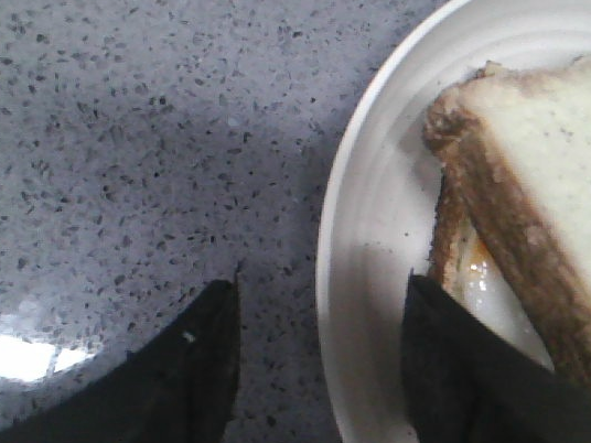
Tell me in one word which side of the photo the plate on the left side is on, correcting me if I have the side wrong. Right
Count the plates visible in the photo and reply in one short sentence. There is one plate.
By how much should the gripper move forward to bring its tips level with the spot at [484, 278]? Approximately 1.1 inches.
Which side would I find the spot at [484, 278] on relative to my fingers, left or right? My answer: right.
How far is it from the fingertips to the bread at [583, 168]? My estimate: 3.0 inches.
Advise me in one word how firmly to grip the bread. Gently
